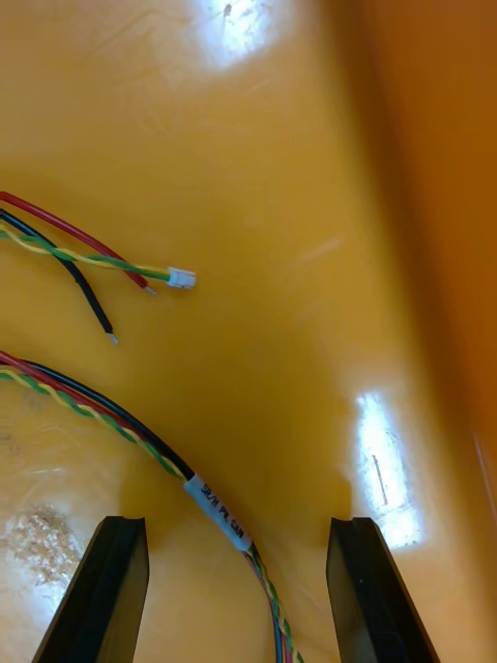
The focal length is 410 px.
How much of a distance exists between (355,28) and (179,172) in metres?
0.046

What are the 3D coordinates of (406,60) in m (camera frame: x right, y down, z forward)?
(0.032, -0.052, 0.078)

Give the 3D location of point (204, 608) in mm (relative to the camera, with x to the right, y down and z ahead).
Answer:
(-10, 76, 111)

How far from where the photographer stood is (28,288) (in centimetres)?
9.2

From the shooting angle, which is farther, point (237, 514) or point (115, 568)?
point (237, 514)

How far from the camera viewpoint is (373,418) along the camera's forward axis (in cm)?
10.0

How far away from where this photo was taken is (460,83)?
6.9 centimetres

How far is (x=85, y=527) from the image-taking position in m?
0.105

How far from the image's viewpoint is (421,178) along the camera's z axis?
0.085 m

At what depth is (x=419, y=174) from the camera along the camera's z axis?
0.279ft

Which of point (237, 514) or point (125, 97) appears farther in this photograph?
point (237, 514)

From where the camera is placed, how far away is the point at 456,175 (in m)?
0.077

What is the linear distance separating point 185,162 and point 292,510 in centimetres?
8.8

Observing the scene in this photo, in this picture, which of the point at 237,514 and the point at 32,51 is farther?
the point at 237,514

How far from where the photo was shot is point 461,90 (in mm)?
69

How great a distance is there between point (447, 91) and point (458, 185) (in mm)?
16

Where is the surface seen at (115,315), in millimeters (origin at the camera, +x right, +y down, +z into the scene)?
(-28, -4, 94)

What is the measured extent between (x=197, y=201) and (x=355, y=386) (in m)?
0.057

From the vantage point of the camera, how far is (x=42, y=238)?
8.9 cm

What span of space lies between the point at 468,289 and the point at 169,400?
71 millimetres

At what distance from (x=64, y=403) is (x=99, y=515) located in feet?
0.103
